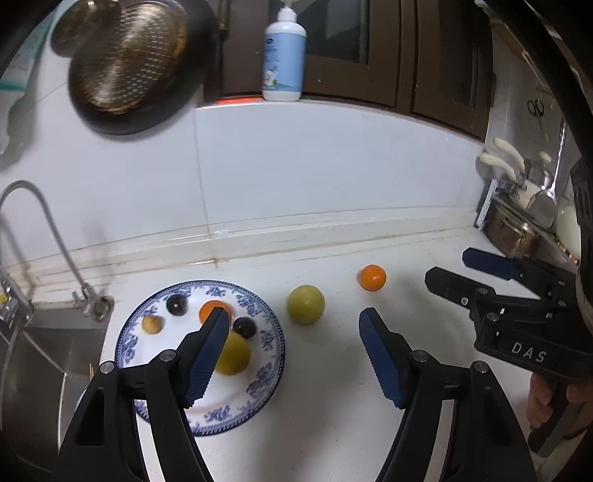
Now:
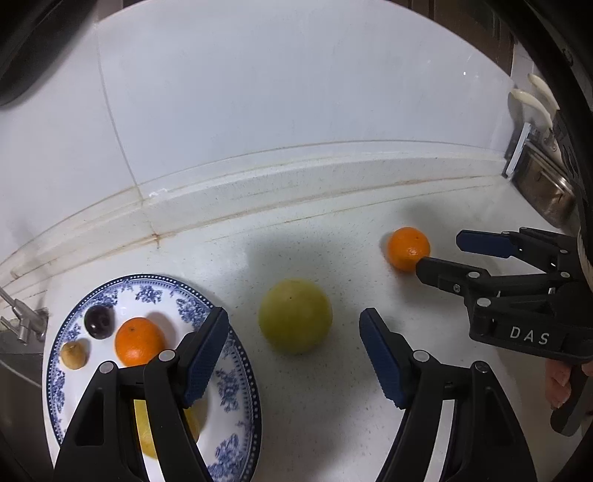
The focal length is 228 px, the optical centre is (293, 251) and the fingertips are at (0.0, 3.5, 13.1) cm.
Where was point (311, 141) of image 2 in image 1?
[321, 211]
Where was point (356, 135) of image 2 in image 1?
[349, 207]
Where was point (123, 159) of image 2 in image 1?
[203, 206]
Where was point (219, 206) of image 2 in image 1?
[260, 246]
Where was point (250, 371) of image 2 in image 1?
[280, 330]
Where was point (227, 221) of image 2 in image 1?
[264, 255]
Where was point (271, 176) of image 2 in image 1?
[295, 231]
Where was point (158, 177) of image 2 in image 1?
[223, 222]
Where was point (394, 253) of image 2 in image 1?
[364, 279]
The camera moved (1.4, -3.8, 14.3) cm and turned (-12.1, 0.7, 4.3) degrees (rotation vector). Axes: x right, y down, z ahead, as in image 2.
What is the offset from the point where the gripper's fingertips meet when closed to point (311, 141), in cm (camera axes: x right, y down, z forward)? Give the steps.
In image 1: (321, 211)
Lens distortion: too large to triangulate
Estimated depth ≈ 22.2 cm
Right of the camera ≈ 1.9 cm
Down from the camera ≈ -11.7 cm
From the fingertips = (right, down, depth) - fingertips = (1.9, -11.7, 22.2) - (0.0, 3.5, 13.1) = (1.9, -15.2, 9.1) cm
Is that point where the fingertips would close? no
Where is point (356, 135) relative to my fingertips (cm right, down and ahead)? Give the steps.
In image 1: (349, 207)
Lens distortion: too large to triangulate
Estimated depth ≈ 23.0 cm
Right of the camera ≈ 7.2 cm
Down from the camera ≈ -13.2 cm
From the fingertips = (right, down, depth) - fingertips = (7.2, -13.2, 23.0) - (0.0, 3.5, 13.1) = (7.2, -16.7, 9.9) cm
Is that point where the fingertips would close? no
